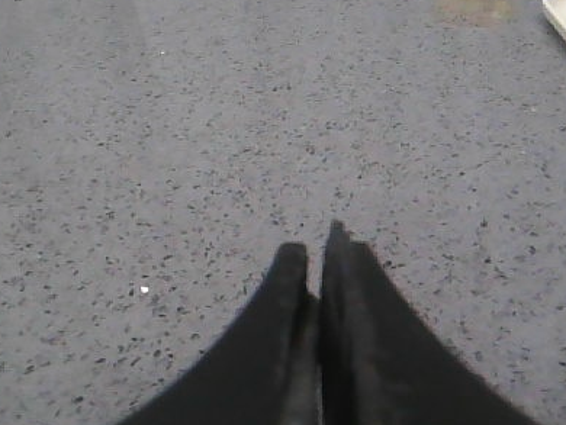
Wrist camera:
1. Work out how far the point at (260, 179) is from the point at (250, 45). I need it in cm. No need to be exact.
Estimated: 14 centimetres.
2. How far does the camera sit from the point at (527, 373), in cm? No need to be exact.
Close to 20 centimetres.
3. Which sits closer to the camera, the point at (54, 108) or the point at (391, 19), in this frame?
The point at (54, 108) is the nearer one.
4. What distance is the point at (250, 45) from the camera at, in cm? No need to be exact.
About 40 centimetres from the camera.
